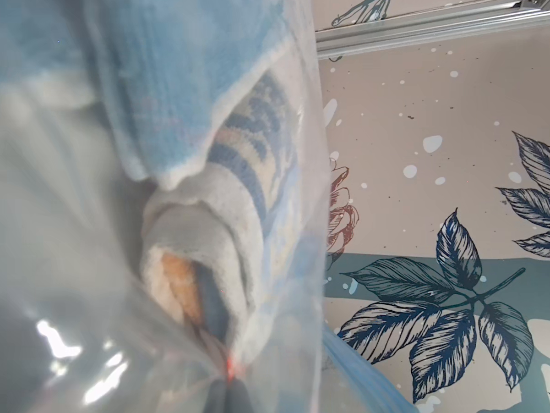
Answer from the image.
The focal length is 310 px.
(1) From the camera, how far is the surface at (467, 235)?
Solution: Approx. 60.6 centimetres.
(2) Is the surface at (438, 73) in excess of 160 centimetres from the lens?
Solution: No.
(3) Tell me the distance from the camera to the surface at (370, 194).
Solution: Approx. 65.7 centimetres.
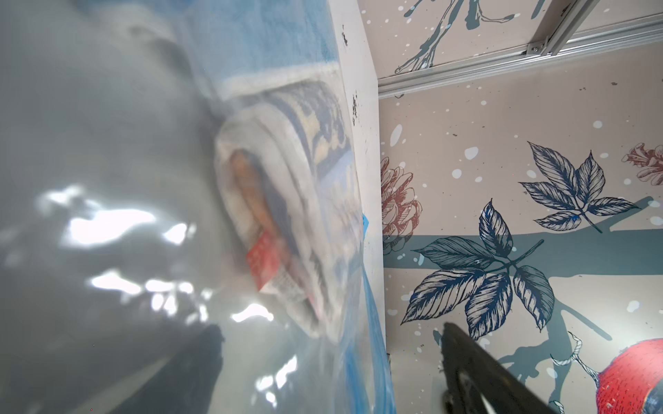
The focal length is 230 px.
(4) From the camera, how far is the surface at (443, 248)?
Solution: Approx. 60.8 centimetres.
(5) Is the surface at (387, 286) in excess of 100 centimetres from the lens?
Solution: No.
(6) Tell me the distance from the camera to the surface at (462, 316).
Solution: Approx. 57.5 centimetres.
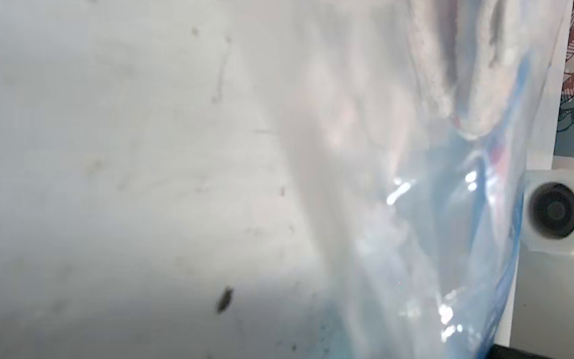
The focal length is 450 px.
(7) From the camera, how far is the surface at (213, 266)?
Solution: Approx. 7.8 centimetres.
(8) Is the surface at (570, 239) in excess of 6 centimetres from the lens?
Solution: Yes.
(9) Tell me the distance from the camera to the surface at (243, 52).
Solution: Approx. 7.1 centimetres.
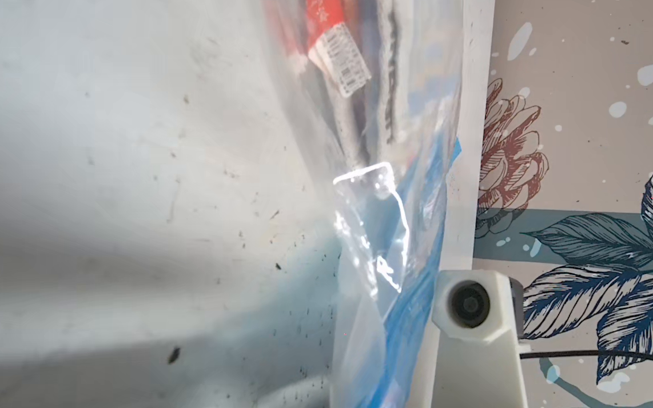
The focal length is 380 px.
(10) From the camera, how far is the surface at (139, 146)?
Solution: Approx. 8.4 centimetres.
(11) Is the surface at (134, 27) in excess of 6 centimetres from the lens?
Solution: Yes.
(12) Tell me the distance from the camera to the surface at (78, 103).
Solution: Approx. 7.3 centimetres.
